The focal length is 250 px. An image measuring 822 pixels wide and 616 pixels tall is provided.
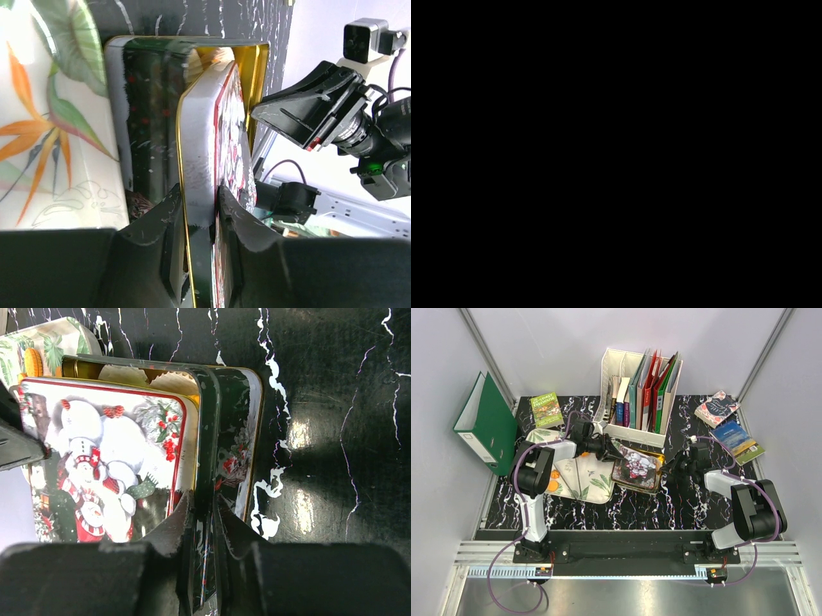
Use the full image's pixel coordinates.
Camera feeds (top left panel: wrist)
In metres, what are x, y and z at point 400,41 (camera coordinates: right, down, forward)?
(0.208, -0.123, 0.266)

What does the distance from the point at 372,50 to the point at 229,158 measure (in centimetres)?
23.8

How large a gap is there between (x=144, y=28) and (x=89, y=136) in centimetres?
8.4

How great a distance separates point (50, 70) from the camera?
0.11 metres

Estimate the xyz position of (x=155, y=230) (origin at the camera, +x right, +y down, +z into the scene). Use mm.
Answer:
(-16, 23, 76)

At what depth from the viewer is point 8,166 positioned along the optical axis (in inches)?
4.24

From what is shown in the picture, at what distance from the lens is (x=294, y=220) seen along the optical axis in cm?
52.9

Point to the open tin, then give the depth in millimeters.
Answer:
(149, 102), 141 millimeters

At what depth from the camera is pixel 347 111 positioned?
11.11 inches

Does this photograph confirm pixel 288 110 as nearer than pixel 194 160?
No

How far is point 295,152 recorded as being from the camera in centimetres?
83.9

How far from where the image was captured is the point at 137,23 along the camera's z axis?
0.16 meters

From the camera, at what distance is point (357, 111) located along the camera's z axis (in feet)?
0.93

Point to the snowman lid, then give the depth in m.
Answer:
(208, 128), 0.105 m

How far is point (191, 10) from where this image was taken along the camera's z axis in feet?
0.68

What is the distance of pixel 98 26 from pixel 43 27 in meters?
0.03

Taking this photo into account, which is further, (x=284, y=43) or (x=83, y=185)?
(x=284, y=43)

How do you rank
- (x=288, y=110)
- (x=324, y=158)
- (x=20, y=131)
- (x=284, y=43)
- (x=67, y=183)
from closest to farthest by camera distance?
(x=20, y=131), (x=67, y=183), (x=288, y=110), (x=284, y=43), (x=324, y=158)

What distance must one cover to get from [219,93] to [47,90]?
0.08 metres
